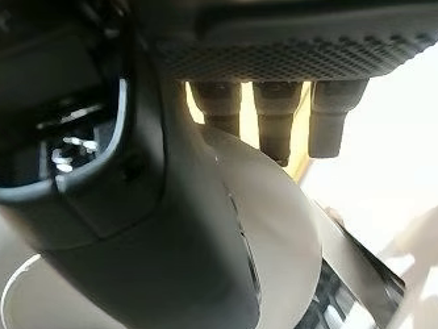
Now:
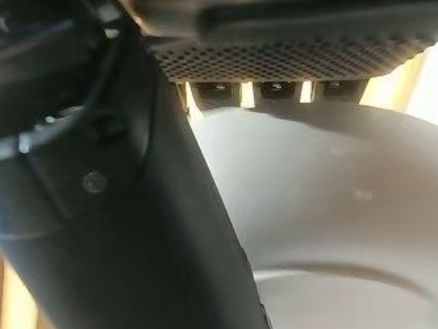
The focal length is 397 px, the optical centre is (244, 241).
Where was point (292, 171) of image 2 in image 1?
hidden
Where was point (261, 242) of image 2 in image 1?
hidden
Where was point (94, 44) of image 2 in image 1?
on the gripper
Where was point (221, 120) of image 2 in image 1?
hidden
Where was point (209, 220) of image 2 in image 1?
moved
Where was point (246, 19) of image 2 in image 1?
on the gripper
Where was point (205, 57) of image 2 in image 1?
on the gripper
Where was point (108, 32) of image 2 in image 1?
on the gripper
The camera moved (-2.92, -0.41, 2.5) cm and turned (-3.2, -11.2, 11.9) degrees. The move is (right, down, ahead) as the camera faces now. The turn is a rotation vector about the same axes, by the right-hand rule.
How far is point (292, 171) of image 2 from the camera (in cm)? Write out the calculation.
In image 1: hidden, so can't triangulate
Depth ≈ 11.2 cm
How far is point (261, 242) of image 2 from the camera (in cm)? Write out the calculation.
In image 1: hidden, so can't triangulate
Depth ≈ 11.3 cm
